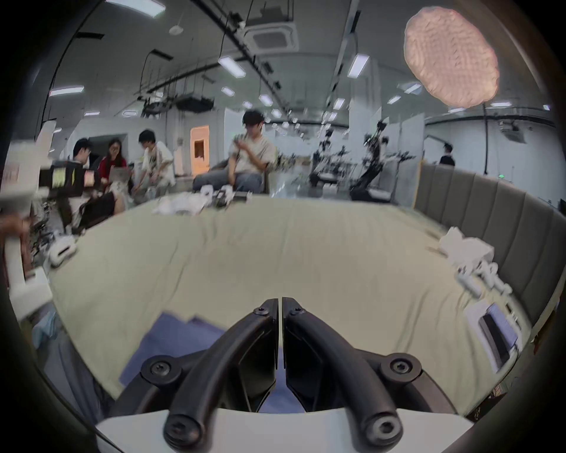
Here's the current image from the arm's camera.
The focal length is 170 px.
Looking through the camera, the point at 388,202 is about 93.5 inches away.
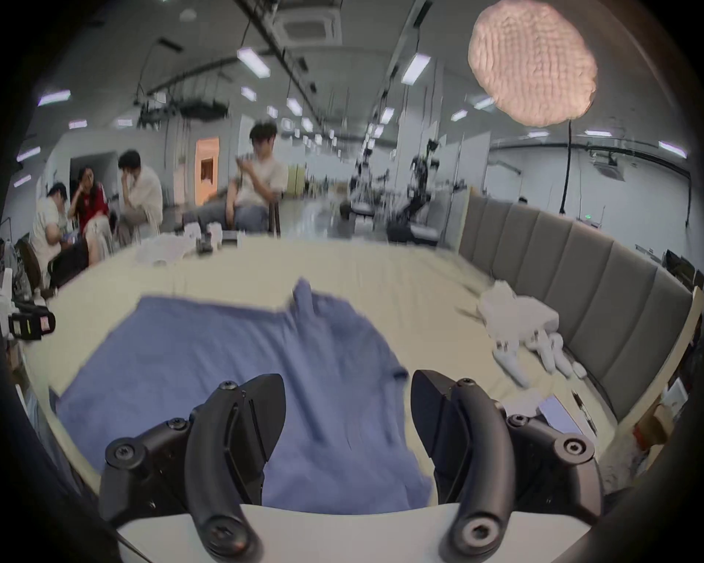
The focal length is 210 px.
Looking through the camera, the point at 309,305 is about 18.8 inches away.
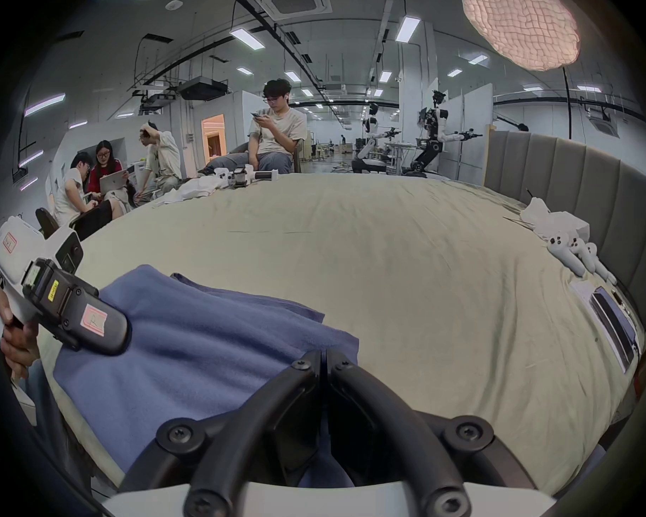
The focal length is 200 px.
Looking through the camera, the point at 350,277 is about 8.7 inches away.
